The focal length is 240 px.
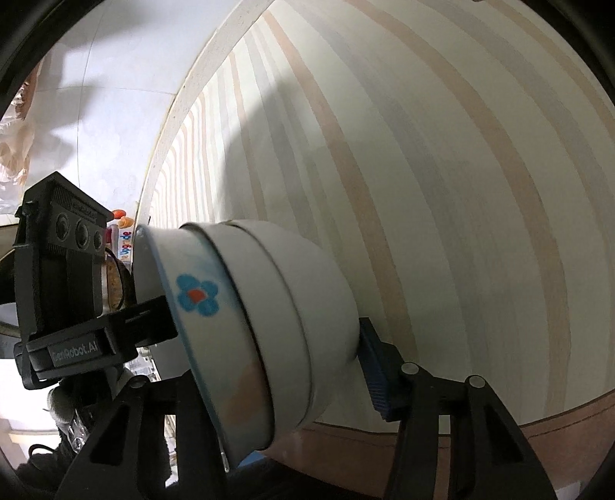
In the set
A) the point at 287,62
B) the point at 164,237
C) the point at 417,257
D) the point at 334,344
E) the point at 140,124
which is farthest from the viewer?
the point at 140,124

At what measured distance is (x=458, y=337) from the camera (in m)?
0.094

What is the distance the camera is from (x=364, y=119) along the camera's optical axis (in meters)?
0.122

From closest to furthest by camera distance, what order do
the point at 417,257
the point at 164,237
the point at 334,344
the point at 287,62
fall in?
the point at 164,237 < the point at 334,344 < the point at 417,257 < the point at 287,62

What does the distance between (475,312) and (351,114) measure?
5.20 inches

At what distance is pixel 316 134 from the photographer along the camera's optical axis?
148mm

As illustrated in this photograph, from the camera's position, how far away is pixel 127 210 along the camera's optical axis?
1.802 feet

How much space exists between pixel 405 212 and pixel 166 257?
107 millimetres

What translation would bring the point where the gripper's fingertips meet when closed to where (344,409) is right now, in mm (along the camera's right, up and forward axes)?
(25, -66, 10)

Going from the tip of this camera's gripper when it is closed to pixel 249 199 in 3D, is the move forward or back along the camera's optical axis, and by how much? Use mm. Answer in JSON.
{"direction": "forward", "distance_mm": 76}

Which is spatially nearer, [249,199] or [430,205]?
[430,205]

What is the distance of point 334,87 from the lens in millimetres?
133

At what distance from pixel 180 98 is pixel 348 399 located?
466 millimetres

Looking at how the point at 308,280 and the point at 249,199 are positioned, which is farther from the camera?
the point at 249,199

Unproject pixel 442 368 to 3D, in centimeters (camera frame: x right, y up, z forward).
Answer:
(7.0, -5.5, 9.8)

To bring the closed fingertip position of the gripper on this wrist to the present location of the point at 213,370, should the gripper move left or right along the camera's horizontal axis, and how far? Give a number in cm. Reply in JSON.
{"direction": "left", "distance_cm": 2.4}

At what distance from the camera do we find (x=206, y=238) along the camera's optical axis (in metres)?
0.075

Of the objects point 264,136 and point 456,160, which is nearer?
point 456,160

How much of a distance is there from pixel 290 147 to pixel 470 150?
0.127 meters

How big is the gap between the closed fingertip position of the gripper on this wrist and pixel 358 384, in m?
0.052

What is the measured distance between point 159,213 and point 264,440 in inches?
23.07

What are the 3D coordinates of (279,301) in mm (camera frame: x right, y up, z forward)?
(-8, -13, 74)

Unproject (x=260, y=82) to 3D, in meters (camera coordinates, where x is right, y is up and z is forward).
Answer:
(-0.047, 0.183, 0.192)

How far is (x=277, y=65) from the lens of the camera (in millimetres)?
173

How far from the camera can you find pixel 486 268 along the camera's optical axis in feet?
0.276

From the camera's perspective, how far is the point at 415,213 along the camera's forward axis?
108 millimetres

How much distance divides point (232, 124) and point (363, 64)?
168mm
